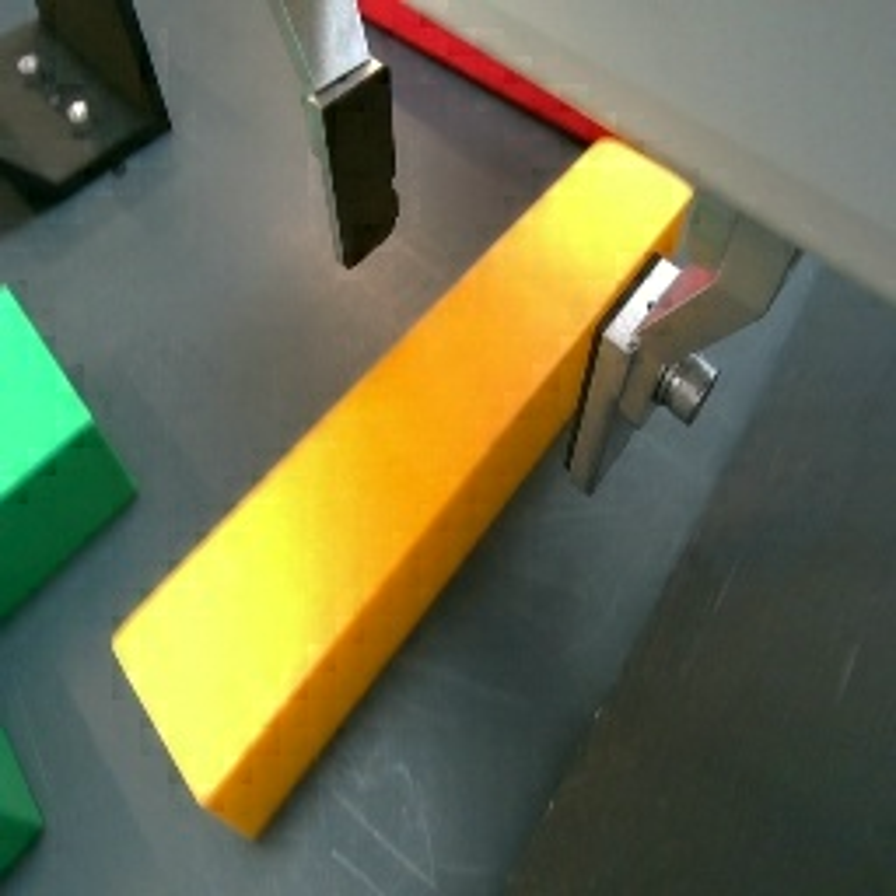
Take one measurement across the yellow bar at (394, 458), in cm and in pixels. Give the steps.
True size ≈ 4.9 cm
Edge pixels: (334, 413), (485, 526)
Size in the image = √((485 - 334)² + (526 - 413)²) = 189 px
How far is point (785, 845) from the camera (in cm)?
9.3
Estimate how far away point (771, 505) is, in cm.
14.6
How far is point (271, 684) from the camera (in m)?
0.115
